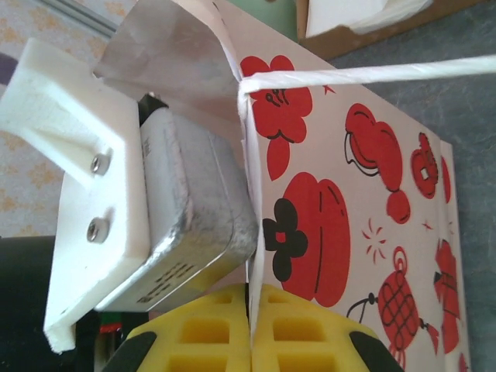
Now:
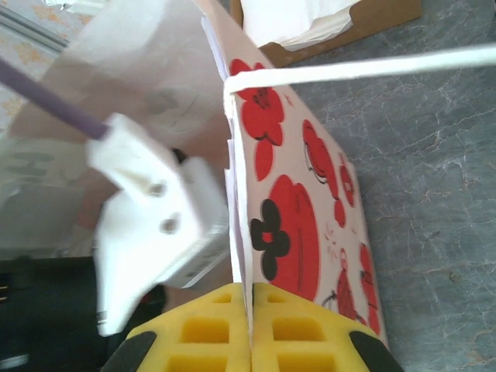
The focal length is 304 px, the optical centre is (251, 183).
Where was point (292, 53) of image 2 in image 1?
[361, 37]
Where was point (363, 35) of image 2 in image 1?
[444, 13]
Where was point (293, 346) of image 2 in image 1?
on the gripper
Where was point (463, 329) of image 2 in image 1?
out of view
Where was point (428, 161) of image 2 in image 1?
out of view
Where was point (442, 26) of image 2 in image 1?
out of view
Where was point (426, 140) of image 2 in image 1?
out of view
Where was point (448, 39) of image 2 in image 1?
out of view
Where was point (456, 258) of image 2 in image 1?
out of view
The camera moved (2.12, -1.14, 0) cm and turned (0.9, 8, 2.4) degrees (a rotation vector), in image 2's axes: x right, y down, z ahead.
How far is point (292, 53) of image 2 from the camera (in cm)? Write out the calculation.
Same point in image 1: (361, 37)
Lens distortion: small
With the camera's turn undone = (361, 37) rotated by (-0.9, -8, -2.4) degrees = (309, 45)
Shift in x = 309 - 292 = 17 px
Pixels from centre = 309 - 251 = 58 px
Depth = (focal length * move right - pixels from centre * move ahead) / shift = (304 * 2.12 - 58 * 0) / 17 = (644.48 - 0) / 17 = 644.48 / 17 = 37.9 cm
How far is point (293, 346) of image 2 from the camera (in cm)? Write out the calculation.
Same point in image 1: it moves with the camera, so can't triangulate
Depth by eye ≈ 5.9 cm
